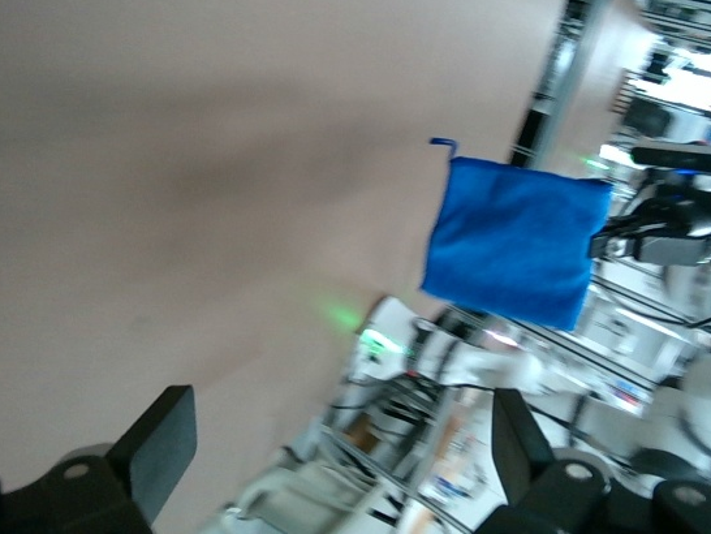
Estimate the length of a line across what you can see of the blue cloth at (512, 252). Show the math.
Real size ≈ 16.2 cm
Edges: (497, 315), (532, 170)
Size in pixels = sqrt((532 - 497)^2 + (315 - 170)^2) = 149 px
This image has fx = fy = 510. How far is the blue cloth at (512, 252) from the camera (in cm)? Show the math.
Depth = focal length * real size / size in pixels = 510 * 16.2 / 149 = 55.4 cm
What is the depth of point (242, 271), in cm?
70.0
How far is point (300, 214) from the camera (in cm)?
76.3
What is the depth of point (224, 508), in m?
0.938
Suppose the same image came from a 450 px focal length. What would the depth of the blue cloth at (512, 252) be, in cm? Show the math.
Depth = focal length * real size / size in pixels = 450 * 16.2 / 149 = 48.9 cm
